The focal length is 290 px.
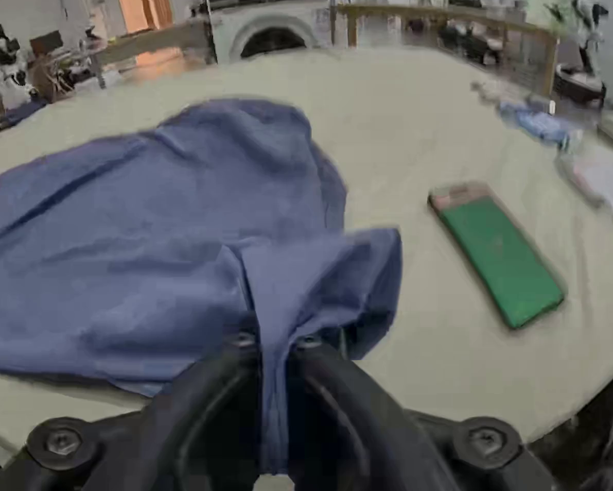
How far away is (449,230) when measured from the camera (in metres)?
0.265

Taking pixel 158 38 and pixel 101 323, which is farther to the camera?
pixel 158 38

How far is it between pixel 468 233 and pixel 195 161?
0.326 meters

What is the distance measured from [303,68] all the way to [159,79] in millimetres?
525

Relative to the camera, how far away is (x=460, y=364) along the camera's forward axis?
7.13 inches

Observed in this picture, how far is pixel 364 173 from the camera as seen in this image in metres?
0.333

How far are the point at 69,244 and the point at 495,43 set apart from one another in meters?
4.571

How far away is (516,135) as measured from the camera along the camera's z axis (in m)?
0.403

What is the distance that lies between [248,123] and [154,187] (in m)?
0.145

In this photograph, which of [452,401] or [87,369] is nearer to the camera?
[87,369]

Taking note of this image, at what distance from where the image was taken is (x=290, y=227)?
0.259 meters

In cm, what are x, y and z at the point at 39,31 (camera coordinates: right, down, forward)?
(-472.6, -361.6, 266.2)

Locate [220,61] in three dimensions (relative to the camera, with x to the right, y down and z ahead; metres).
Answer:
(-0.420, -0.910, 1.215)

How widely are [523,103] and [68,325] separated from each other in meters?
0.859

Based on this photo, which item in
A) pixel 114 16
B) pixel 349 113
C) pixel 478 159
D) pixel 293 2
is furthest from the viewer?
pixel 114 16

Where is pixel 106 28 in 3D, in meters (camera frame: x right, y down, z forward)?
(-4.122, -4.395, 3.911)

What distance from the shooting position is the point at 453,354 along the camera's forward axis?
0.613 feet

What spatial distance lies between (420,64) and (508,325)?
808 mm

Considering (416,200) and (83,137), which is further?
(83,137)

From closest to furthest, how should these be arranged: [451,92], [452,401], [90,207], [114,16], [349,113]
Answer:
[452,401] < [90,207] < [349,113] < [451,92] < [114,16]

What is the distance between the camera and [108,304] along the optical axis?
0.664ft

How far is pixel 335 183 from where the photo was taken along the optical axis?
297 millimetres

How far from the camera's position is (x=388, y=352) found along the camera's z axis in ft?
0.624
